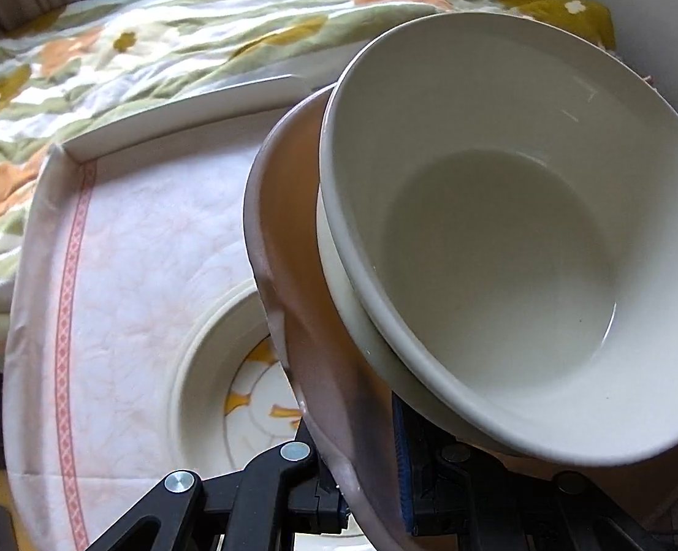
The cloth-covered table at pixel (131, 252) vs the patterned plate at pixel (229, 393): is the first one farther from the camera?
yes

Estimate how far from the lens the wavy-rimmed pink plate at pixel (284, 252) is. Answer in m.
0.089

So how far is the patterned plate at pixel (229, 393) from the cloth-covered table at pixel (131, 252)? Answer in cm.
15.6

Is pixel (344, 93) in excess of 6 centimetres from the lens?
yes

